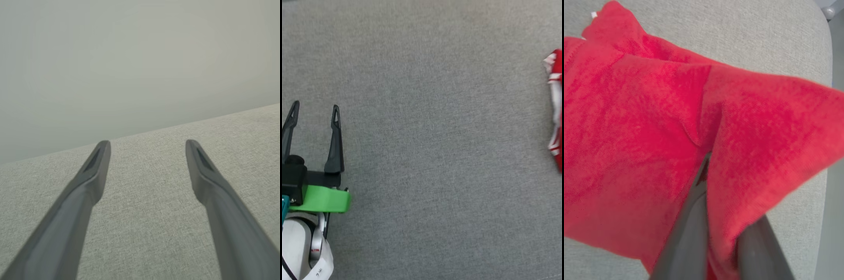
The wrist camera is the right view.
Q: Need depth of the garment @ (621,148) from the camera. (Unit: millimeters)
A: 150 mm.
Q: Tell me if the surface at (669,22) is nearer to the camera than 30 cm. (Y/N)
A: Y.
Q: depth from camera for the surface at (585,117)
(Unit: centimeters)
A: 15.4 cm.
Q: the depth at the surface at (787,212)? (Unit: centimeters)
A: 22.2 cm.
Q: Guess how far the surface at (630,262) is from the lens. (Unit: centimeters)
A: 17.1 cm.
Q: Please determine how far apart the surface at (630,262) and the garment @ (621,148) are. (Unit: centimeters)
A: 10.4 cm.
